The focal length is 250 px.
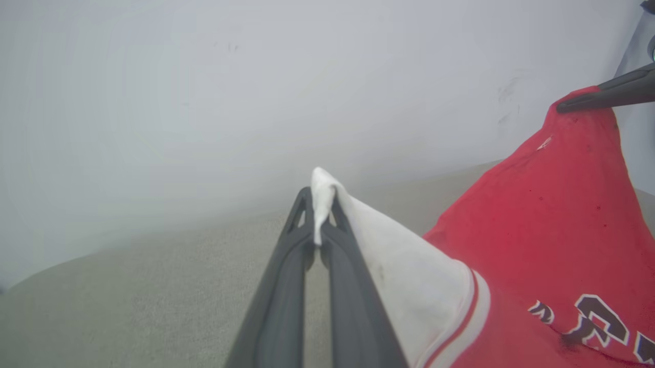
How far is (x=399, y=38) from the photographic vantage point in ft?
1.700

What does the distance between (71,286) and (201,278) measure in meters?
0.173

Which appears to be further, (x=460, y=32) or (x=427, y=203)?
(x=460, y=32)

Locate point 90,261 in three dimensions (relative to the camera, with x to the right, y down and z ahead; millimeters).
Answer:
(-336, 123, 343)

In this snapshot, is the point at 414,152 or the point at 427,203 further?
the point at 414,152

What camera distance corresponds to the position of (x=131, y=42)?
1.330 ft

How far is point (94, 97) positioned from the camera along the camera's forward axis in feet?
1.405

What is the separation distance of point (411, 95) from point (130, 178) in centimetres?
64.8

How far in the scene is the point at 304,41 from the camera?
1.560 feet

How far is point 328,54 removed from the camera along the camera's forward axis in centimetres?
49.8

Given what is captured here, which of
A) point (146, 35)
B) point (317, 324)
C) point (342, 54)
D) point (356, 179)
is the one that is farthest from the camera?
point (356, 179)

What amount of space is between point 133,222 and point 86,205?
97 mm

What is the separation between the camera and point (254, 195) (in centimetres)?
60.8

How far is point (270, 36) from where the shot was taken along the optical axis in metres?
0.456

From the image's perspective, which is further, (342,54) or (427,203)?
(342,54)

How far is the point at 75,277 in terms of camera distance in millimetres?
316

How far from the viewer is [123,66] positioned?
1.371 ft

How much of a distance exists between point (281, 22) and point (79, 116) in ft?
1.333

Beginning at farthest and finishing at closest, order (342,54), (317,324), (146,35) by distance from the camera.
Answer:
(342,54) → (146,35) → (317,324)

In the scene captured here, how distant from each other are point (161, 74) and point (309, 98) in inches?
10.85

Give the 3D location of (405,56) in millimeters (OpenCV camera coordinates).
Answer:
(174, -260, 540)

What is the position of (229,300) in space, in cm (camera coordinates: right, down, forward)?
(-10.6, 13.9, 27.5)

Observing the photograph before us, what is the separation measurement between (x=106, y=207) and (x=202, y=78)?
1.187 feet
